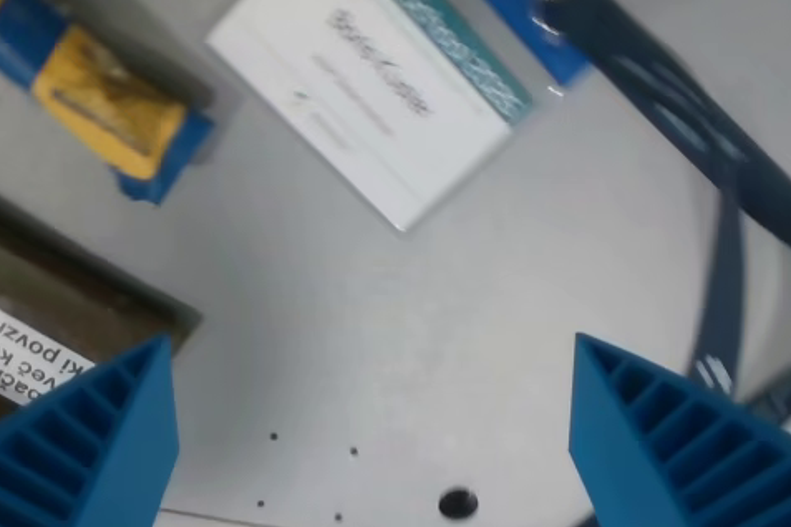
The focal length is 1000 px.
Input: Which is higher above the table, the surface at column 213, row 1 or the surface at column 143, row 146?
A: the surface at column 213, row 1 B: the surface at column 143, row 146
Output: B
